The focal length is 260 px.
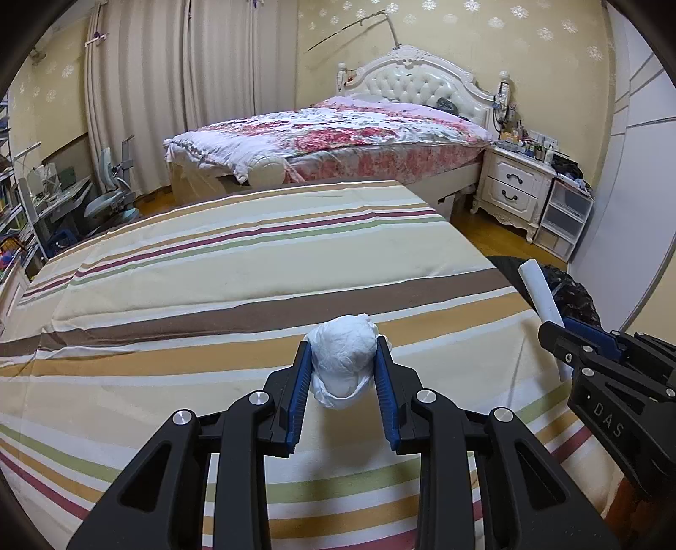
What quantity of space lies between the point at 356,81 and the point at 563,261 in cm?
261.3

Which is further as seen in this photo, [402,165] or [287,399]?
[402,165]

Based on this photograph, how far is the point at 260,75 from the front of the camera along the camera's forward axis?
7.018ft

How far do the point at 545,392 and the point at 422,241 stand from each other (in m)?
0.192

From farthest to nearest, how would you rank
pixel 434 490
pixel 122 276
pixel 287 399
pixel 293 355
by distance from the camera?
pixel 122 276, pixel 293 355, pixel 287 399, pixel 434 490

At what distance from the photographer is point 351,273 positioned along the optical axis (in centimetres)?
22.7

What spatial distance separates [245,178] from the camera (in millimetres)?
574

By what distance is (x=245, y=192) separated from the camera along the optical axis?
382 millimetres

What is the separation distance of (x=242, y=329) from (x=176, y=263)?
13.6cm

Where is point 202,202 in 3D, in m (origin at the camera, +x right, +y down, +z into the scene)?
(-0.226, -0.133, 0.363)

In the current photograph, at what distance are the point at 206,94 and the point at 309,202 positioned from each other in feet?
9.103

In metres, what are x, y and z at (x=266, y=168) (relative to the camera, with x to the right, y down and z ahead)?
(-0.169, -0.262, 0.527)

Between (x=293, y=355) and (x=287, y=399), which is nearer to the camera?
(x=287, y=399)

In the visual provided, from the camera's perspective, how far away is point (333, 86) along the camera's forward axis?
2448mm

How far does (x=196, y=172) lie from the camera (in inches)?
36.10

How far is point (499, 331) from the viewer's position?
0.175m

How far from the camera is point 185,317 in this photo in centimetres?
18.7

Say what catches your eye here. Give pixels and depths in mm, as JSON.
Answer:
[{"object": "crumpled white tissue wad", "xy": [343, 358], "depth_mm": 104}, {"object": "striped cloth", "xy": [211, 271], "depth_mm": 232}]
